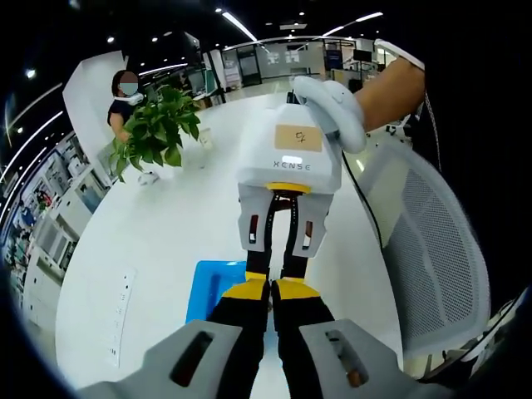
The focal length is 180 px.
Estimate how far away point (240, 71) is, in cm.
464.2
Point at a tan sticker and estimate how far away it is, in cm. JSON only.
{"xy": [291, 137], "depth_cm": 9.2}
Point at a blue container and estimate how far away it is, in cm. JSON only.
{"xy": [214, 276], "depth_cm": 30.2}
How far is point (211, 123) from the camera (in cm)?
103.5
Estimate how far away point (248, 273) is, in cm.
15.6
